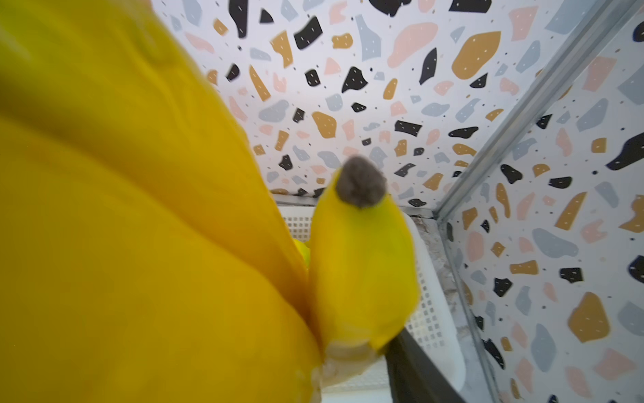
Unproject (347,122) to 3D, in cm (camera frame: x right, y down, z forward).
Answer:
(4.8, -13.8, 43.5)

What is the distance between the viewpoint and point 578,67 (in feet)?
1.079

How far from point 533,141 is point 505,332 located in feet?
1.028

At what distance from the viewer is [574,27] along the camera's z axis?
12.48 inches

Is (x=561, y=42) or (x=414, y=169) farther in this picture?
(x=414, y=169)

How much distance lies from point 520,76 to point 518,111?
0.053 m

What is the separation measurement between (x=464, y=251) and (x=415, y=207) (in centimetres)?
14.2

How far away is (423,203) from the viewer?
0.588 m

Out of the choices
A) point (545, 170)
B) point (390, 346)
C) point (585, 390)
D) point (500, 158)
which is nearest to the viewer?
point (390, 346)

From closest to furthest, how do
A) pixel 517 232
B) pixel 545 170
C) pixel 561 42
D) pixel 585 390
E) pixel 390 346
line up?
pixel 390 346 < pixel 585 390 < pixel 561 42 < pixel 545 170 < pixel 517 232

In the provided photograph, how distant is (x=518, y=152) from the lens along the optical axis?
1.380ft

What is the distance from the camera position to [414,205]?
59.2cm

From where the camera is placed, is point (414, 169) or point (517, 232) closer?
point (517, 232)

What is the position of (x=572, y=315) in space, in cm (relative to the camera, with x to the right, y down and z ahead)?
(34.6, 14.7, 32.5)

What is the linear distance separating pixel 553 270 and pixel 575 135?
7.33 inches

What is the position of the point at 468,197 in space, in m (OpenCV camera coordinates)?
(0.330, -0.009, 0.525)

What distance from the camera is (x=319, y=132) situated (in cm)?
45.2

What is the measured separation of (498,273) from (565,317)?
0.110m

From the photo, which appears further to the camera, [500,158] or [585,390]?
[500,158]

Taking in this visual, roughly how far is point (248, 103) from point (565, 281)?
0.557 meters

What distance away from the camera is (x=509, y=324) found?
40.8cm

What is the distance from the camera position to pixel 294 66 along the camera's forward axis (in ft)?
1.199

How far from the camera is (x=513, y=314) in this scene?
402mm
